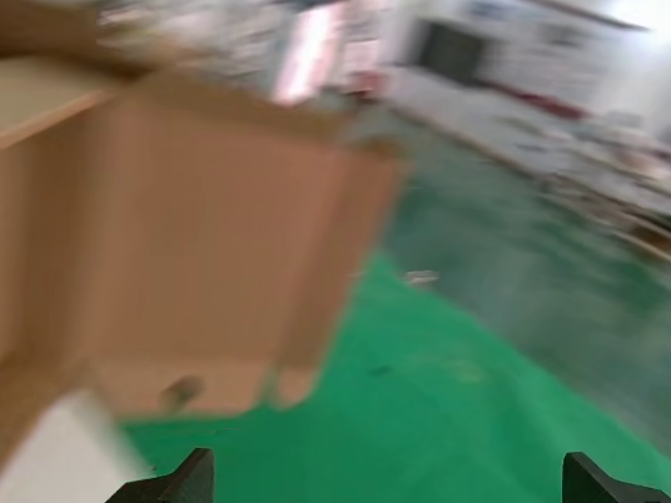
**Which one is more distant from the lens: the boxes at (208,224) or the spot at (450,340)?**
The spot at (450,340)

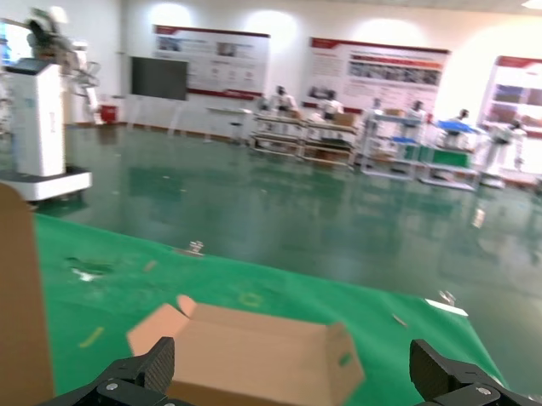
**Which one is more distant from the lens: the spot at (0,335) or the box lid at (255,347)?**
The box lid at (255,347)

